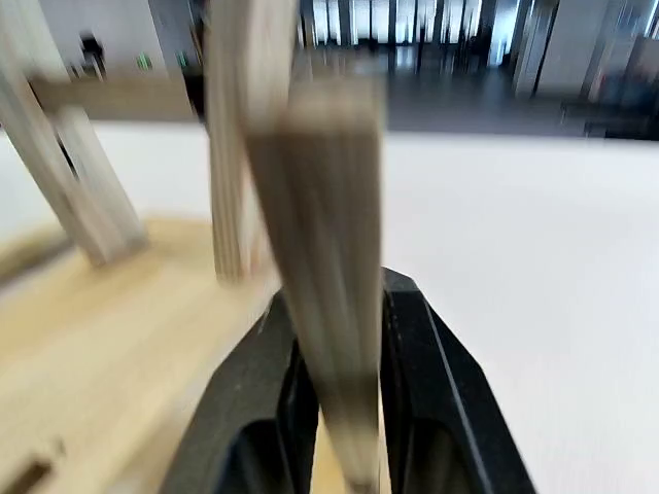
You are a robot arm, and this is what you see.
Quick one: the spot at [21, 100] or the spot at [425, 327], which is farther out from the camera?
the spot at [21, 100]
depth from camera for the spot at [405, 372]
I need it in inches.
2.2 inches
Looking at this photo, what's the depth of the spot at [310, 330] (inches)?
2.3 inches
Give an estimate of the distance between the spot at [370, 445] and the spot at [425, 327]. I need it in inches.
1.3 inches
